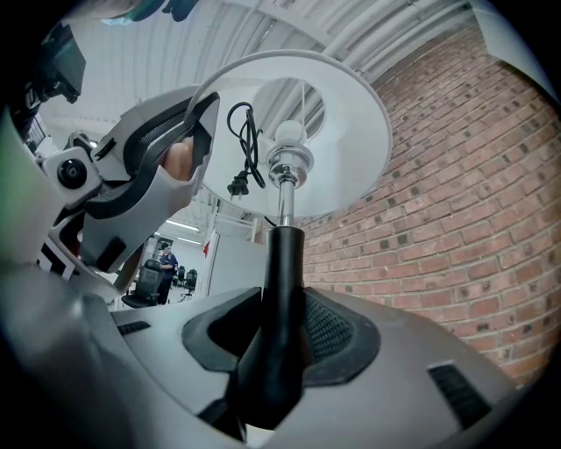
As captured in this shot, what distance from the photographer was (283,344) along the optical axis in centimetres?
8.0

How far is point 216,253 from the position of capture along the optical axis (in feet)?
3.249

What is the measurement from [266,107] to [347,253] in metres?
1.719

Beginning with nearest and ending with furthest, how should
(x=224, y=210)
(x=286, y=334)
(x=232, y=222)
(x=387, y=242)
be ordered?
(x=286, y=334), (x=387, y=242), (x=232, y=222), (x=224, y=210)

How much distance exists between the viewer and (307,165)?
0.406 ft

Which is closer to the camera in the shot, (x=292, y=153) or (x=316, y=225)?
(x=292, y=153)

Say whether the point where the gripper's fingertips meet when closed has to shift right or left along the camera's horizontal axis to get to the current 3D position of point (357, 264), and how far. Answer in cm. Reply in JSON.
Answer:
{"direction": "right", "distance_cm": 36.7}

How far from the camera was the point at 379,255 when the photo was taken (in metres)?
0.479

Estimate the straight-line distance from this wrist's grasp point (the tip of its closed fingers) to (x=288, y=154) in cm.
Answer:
11.8

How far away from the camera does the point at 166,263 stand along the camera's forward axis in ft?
8.309

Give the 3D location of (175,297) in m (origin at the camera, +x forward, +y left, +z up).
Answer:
(3.756, 3.954, -2.855)

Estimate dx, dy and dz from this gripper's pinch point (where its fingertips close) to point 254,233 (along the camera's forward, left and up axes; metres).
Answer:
(1.723, 0.370, -0.118)

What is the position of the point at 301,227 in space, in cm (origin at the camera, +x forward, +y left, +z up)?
(105.3, -15.8, -4.9)

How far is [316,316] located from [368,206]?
2.198 ft

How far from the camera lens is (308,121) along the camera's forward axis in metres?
1.063

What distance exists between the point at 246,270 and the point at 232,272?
0.122m

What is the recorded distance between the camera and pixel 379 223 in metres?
0.522

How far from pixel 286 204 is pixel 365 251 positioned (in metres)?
0.601

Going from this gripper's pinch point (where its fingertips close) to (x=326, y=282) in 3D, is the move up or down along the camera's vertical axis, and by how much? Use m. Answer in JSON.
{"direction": "down", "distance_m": 0.291}

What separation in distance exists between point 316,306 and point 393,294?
21.71 inches

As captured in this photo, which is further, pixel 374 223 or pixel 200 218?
pixel 200 218

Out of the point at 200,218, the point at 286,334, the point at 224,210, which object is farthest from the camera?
the point at 200,218

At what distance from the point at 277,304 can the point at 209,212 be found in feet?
14.247

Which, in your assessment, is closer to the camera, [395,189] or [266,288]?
[266,288]

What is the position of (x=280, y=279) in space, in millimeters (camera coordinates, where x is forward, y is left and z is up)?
(97, 0, -45)

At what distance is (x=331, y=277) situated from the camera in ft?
2.178

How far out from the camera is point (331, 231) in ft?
2.498
